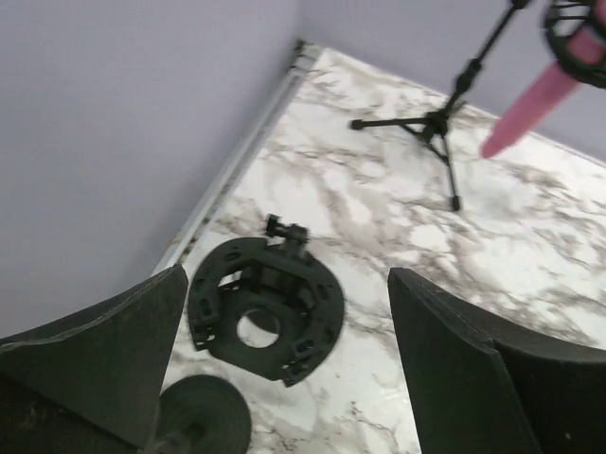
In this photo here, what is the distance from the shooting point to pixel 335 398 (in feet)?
1.360

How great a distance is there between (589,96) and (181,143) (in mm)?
555

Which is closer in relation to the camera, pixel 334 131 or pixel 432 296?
pixel 432 296

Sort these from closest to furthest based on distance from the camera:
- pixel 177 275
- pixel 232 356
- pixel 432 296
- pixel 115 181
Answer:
pixel 432 296, pixel 177 275, pixel 232 356, pixel 115 181

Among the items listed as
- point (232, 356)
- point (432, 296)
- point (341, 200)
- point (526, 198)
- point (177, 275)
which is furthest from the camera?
point (526, 198)

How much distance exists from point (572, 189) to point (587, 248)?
9.5 cm

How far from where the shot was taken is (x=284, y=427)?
398 millimetres

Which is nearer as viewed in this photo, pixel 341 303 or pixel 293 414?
pixel 341 303

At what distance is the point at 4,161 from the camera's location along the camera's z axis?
0.222 metres

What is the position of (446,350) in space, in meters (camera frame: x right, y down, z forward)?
(0.035, 0.030, 0.092)

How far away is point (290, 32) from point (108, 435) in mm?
624

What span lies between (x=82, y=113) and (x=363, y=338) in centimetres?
36.0

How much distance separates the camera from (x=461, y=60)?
551 mm

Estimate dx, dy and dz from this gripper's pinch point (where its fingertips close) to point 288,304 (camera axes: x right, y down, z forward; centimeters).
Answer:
(-0.5, 3.1, 10.4)

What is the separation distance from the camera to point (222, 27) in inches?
15.46

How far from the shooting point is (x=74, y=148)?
0.269 meters

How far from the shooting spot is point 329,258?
1.563 ft

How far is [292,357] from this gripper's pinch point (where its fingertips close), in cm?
11.2

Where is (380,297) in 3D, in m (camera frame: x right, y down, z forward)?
(0.093, 0.083, 0.464)

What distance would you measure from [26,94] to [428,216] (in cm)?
45.4

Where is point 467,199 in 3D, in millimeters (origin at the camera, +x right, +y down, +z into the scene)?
(233, -47, 532)

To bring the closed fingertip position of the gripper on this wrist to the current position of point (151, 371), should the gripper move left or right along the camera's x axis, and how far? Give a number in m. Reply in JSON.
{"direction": "left", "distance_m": 0.042}

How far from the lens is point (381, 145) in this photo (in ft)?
1.812

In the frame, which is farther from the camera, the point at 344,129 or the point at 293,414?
the point at 344,129

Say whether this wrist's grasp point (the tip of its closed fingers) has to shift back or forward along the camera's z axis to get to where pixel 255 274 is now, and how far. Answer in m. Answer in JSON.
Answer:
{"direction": "forward", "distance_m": 0.103}

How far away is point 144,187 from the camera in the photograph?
381 millimetres

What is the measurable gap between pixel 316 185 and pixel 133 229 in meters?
0.242
